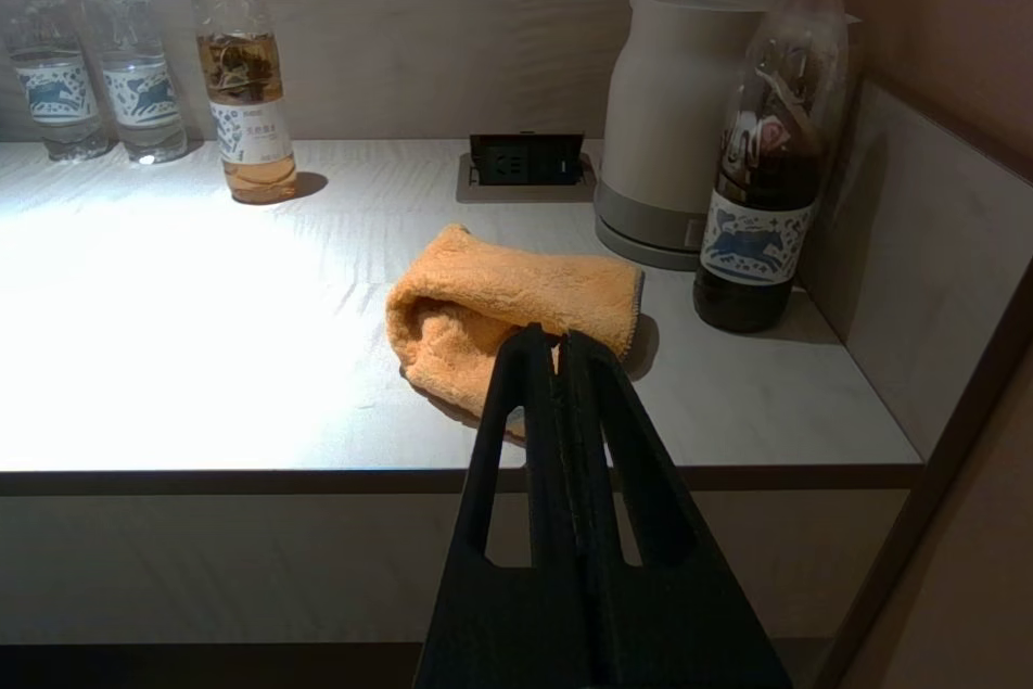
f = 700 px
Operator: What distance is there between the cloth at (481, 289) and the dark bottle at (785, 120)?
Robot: My estimate is 0.201 meters.
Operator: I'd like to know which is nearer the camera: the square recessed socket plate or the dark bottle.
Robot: The dark bottle is closer to the camera.
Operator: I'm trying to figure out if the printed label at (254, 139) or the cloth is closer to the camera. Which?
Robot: Going with the cloth.
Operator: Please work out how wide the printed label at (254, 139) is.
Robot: Around 0.058 meters, I'd say.
